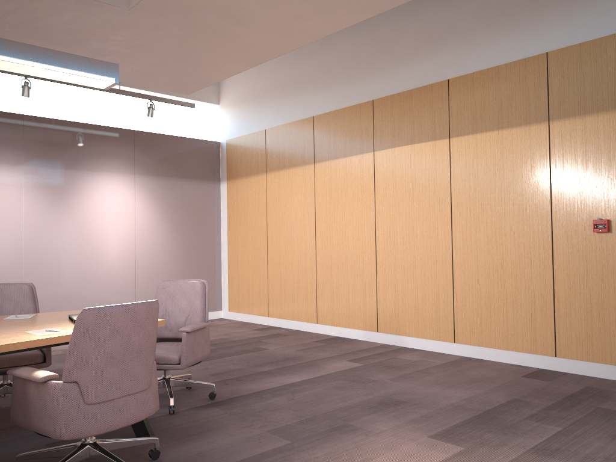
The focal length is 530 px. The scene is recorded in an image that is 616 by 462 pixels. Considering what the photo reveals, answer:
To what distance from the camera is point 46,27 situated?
449 cm

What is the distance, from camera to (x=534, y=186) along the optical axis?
205 inches

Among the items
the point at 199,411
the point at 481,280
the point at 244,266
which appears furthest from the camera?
the point at 244,266

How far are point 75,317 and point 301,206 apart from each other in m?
4.47

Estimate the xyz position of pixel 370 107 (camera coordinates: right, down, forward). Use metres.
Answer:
(0.79, -1.55, 6.73)

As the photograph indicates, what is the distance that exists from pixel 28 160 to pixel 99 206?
3.65 ft

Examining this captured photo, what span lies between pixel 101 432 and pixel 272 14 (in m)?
3.30

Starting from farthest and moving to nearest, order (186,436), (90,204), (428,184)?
(90,204) → (428,184) → (186,436)

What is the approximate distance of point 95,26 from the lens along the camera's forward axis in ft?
14.7

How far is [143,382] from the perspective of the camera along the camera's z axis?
9.24 feet

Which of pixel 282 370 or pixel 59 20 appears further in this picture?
pixel 282 370

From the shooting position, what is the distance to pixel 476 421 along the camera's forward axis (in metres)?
3.65

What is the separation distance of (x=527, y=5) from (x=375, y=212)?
2.77 m

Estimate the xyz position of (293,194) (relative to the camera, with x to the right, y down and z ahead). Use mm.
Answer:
(-216, -542, 7814)

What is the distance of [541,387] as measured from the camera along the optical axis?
4.48m

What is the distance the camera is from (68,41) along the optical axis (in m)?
4.79

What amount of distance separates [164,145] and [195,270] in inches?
82.4

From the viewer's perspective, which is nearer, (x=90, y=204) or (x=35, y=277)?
(x=35, y=277)

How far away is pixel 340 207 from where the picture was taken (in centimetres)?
712

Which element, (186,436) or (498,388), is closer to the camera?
(186,436)

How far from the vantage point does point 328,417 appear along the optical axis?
3.79 m

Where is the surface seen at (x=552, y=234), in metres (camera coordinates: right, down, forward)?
(2.33, 0.04, 5.08)

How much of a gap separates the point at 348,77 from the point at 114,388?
5401 mm
